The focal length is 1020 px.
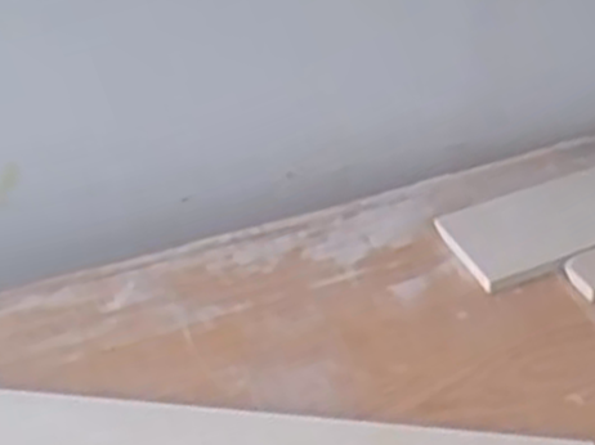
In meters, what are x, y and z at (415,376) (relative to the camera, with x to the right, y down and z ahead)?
(0.096, 0.124, 0.843)

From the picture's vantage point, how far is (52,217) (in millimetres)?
1093

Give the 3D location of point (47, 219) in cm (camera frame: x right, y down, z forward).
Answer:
(-26.4, -0.4, 108.9)

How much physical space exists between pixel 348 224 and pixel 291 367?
198mm

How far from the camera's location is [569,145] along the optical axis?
3.661 feet

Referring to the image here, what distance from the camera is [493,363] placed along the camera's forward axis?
0.849 meters

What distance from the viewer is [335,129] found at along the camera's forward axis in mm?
1106

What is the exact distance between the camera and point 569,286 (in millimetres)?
915

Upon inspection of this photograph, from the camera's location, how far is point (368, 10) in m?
1.028

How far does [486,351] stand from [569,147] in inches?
13.61

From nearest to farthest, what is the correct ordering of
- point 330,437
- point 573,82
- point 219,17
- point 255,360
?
point 330,437 → point 255,360 → point 219,17 → point 573,82

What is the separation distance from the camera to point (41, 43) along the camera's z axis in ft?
2.976

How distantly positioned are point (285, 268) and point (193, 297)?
89mm

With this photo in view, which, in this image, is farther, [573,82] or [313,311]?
[573,82]

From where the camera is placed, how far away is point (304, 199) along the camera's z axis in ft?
3.735

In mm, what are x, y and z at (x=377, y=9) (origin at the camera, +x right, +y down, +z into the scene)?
(82, -218, 1030)

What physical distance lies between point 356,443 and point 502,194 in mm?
342

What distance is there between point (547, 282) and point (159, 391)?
1.172ft

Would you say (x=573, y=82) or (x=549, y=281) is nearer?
(x=549, y=281)

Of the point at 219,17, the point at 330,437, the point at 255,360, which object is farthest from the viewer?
the point at 219,17

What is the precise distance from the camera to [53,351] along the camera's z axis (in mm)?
880

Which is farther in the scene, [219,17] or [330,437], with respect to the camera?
[219,17]

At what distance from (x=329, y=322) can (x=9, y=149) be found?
1.181ft
